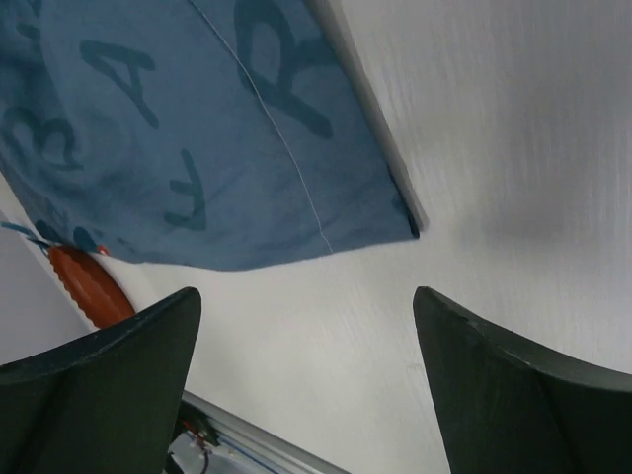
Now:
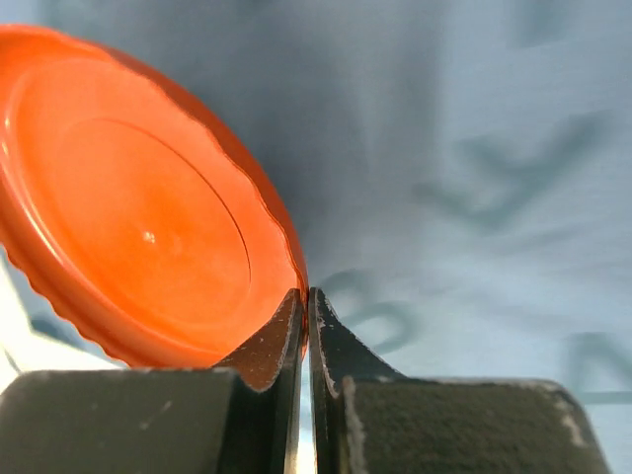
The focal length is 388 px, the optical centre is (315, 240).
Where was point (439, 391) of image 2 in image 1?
on the gripper
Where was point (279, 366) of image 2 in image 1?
on the gripper
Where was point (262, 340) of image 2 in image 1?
on the gripper
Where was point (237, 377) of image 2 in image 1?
on the gripper
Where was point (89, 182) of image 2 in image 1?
out of view
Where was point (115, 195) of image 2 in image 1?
out of view
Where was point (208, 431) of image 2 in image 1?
on the gripper
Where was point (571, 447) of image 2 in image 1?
on the gripper
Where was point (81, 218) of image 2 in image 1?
out of view
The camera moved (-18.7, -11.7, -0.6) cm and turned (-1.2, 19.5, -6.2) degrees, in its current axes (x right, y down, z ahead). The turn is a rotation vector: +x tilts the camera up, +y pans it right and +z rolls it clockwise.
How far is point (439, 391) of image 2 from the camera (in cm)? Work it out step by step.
In image 1: it moves with the camera, so can't triangulate
Depth by eye ≈ 3.3 cm
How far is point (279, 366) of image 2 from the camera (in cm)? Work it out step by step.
In image 1: it moves with the camera, so can't triangulate
Depth by eye ≈ 7.6 cm
